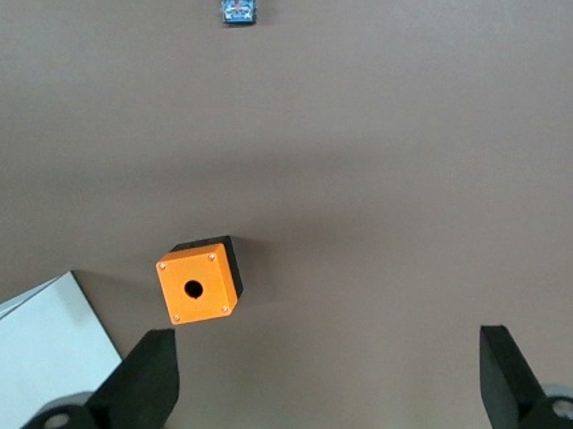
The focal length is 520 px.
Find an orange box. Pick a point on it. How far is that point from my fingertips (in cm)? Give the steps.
Where the fingertips would meet: at (329, 336), depth ≈ 16.4 cm
Orange box: at (197, 273), depth ≈ 59.6 cm
Forward = object depth − fingertip depth = 59.6 − 16.4 = 43.2 cm
Right of the fingertips ≈ -18.1 cm
Down from the fingertips ≈ 8.5 cm
Distance = √(forward² + right² + down²) = √(43.2² + (-18.1)² + 8.5²) = 47.6 cm
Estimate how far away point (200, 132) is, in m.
0.63
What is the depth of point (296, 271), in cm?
65.9
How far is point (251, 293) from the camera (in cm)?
66.5
